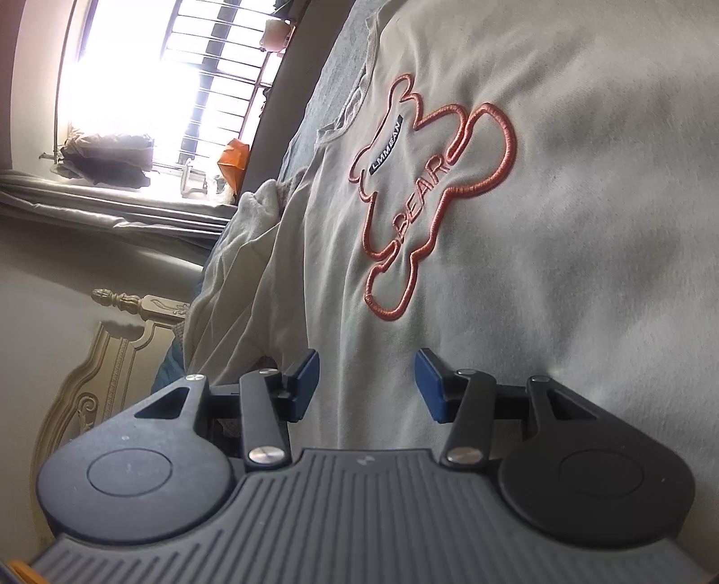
What is the distance between the camera and the point at x=140, y=175, in feet?
Answer: 5.6 feet
Let me know the depth of the point at x=207, y=9. In feet, please.
Answer: 4.9 feet
Any idea how far the point at x=207, y=9 is from the point at x=210, y=72, in feet?
Answer: 1.6 feet
From where the camera sits, does the point at x=366, y=149 lie nearer than the point at x=138, y=105?
Answer: yes
More than 2 feet between the camera and the point at x=105, y=137?
Answer: yes
Looking at this photo, what's the depth of the point at x=387, y=26, in feet?
Answer: 0.9 feet
